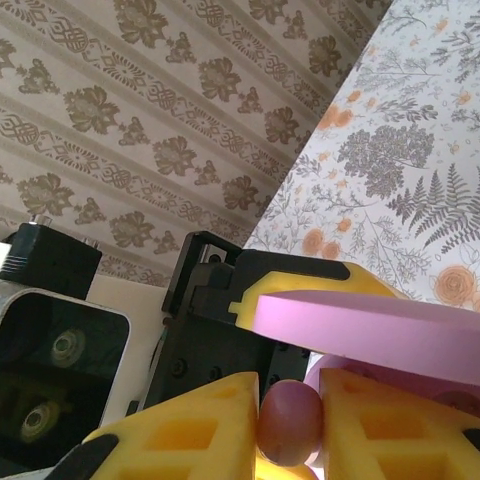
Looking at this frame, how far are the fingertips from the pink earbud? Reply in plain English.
Straight-line range from the fingertips to the pink earbud: 18 millimetres.
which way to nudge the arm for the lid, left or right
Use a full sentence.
The side of the gripper that the lid is on is the right.
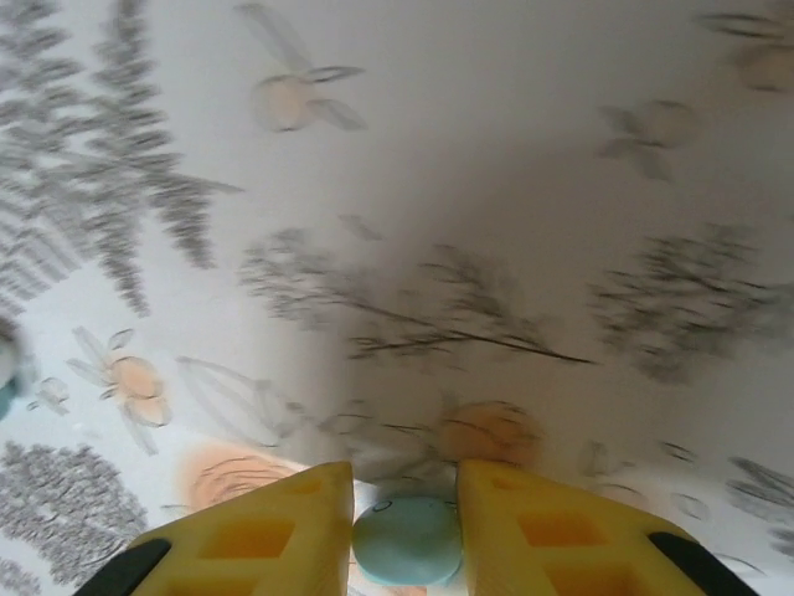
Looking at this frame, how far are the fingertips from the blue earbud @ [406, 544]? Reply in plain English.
Straight-line range from the fingertips to the blue earbud @ [406, 544]: 11 millimetres.
